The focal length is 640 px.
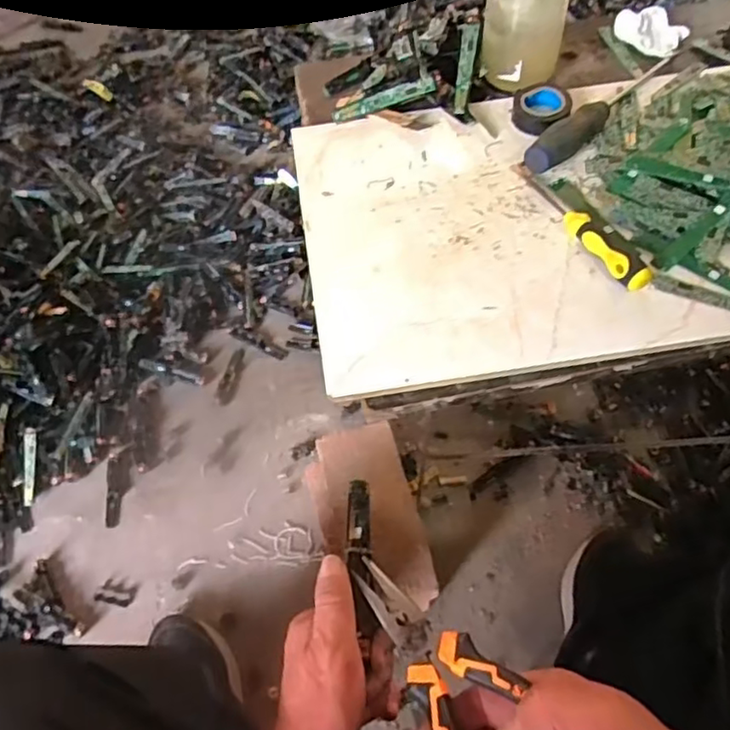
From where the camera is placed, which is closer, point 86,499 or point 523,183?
point 523,183

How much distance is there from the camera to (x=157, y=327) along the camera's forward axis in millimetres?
973

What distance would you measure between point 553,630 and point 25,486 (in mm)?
702

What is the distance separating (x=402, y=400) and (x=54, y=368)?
679mm

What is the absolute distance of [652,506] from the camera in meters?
0.807

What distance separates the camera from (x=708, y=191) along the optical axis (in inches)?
19.65

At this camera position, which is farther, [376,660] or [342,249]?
[342,249]

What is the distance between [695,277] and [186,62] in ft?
3.735

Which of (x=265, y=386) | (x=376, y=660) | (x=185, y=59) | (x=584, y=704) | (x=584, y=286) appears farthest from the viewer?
(x=185, y=59)

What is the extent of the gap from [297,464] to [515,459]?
297mm

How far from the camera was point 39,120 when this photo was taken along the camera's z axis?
119.2 centimetres

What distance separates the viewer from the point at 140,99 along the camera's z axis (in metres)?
1.218

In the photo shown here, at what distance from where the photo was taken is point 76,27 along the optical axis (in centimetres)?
141.4

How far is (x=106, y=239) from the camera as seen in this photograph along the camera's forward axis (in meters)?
1.007

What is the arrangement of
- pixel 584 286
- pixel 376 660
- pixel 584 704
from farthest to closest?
1. pixel 584 286
2. pixel 376 660
3. pixel 584 704

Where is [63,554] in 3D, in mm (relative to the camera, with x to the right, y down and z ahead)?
(-390, 245, 829)

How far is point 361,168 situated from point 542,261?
177 millimetres

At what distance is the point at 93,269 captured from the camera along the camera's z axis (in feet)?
3.262

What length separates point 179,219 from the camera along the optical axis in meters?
1.069

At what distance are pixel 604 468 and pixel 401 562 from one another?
312mm

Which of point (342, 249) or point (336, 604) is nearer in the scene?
point (336, 604)

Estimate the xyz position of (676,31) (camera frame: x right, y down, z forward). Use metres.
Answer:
(0.308, -0.329, 0.632)

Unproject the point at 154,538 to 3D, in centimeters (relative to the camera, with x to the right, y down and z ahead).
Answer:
(-27.7, 22.9, 84.2)
